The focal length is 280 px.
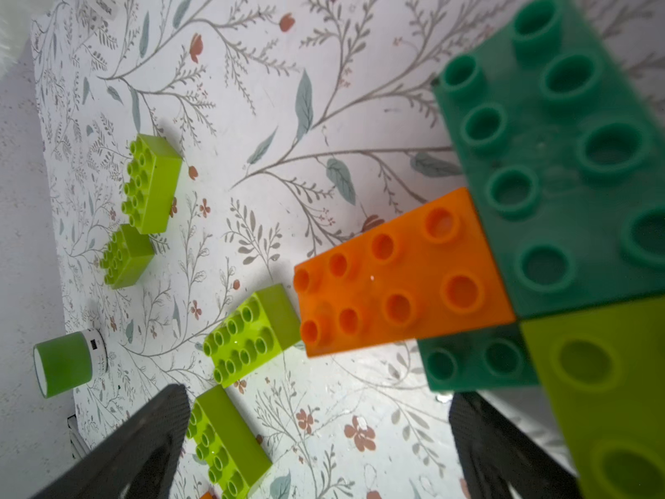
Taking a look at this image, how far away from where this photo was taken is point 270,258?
0.16 meters

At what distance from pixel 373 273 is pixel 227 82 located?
0.492ft

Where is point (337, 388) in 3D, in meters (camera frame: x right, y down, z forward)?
(0.002, 0.066, 0.144)

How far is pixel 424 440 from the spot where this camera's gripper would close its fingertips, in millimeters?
56

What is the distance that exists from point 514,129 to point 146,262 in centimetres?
28.1

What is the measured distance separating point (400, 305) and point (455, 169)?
0.06 meters

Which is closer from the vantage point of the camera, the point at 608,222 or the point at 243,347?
the point at 608,222

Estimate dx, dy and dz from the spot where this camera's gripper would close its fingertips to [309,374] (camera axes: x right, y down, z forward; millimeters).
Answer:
(-9, 15, 59)

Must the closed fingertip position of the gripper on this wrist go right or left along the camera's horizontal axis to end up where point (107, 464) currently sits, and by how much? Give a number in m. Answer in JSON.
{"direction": "left", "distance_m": 0.047}

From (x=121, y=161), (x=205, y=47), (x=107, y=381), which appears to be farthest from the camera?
(x=107, y=381)

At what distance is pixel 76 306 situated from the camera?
410 millimetres

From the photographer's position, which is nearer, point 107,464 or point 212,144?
point 107,464

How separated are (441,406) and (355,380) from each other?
0.04 metres

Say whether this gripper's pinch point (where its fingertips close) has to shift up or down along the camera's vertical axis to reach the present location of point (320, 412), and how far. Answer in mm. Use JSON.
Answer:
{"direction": "down", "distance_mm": 33}

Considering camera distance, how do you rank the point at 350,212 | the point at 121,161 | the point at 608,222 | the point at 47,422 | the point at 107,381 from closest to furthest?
the point at 608,222
the point at 350,212
the point at 121,161
the point at 107,381
the point at 47,422

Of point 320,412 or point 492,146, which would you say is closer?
point 492,146

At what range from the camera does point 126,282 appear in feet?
0.85

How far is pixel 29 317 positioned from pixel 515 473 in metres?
0.71

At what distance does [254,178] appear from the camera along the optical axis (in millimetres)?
160

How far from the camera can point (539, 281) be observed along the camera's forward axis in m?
0.06

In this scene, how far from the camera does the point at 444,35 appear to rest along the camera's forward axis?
98 millimetres

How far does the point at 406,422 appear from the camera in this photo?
0.12 metres

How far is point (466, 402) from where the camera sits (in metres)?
0.09

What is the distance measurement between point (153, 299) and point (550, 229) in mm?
293

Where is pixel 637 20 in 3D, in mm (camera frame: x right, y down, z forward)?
(78, -55, 74)

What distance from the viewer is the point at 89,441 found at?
1.499 ft

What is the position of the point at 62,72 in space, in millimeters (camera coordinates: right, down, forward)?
(-340, -207, 330)
